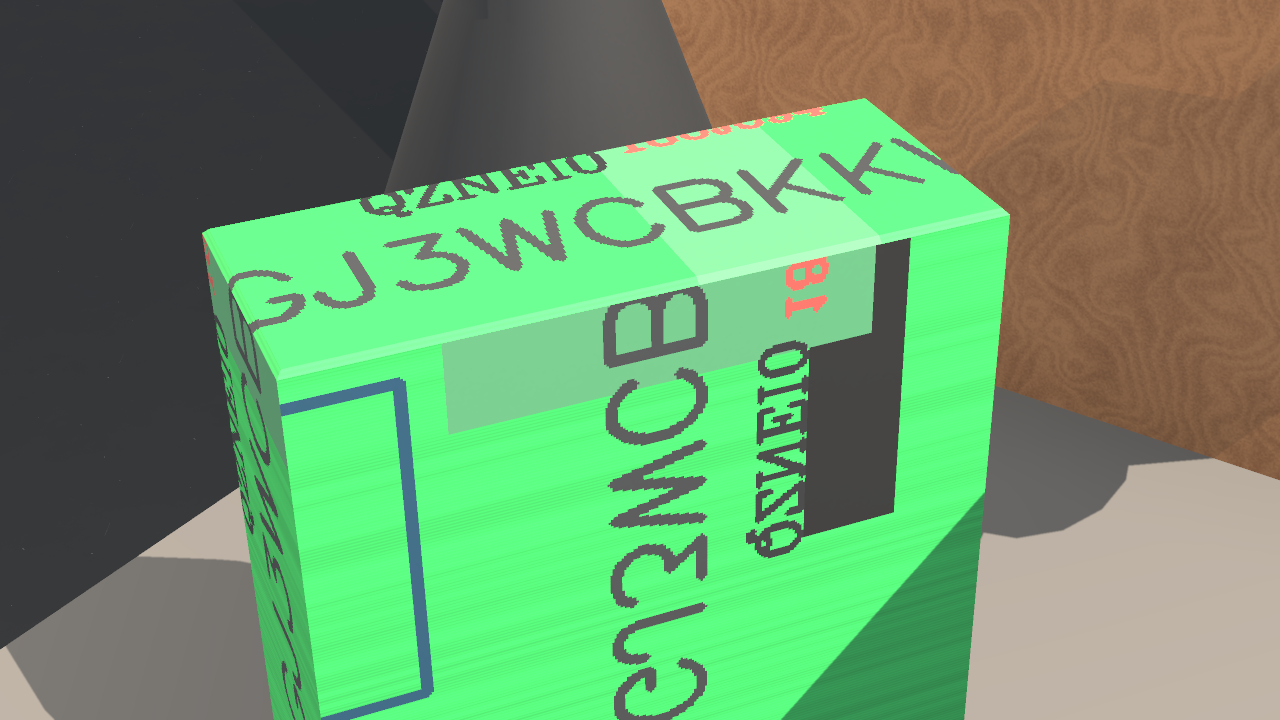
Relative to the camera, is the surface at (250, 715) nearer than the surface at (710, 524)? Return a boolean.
false
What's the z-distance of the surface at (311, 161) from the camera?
About 2282mm.
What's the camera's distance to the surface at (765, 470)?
Somewhere near 252mm.
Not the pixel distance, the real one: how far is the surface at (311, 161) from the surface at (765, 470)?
They're about 2080mm apart.
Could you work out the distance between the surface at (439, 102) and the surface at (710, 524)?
About 93mm apart.
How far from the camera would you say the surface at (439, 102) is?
Estimated at 312mm.
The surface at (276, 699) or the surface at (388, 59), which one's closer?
The nearer one is the surface at (276, 699).
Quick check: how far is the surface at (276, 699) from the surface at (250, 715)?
About 162mm.
